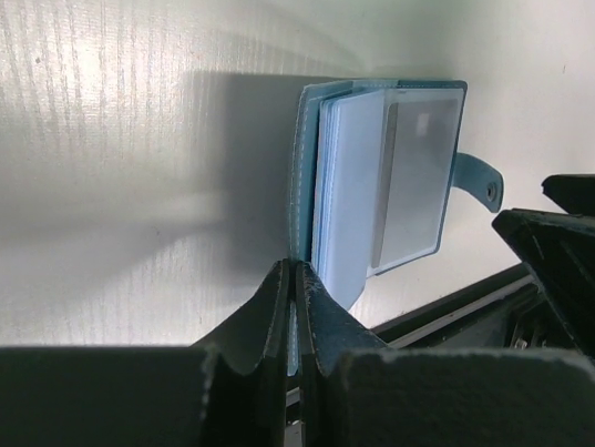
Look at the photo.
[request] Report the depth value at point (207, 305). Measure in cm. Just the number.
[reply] 17.4
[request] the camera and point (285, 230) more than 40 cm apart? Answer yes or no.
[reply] no
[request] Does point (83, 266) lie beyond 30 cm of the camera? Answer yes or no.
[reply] no
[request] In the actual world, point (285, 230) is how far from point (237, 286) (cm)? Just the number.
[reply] 3.2
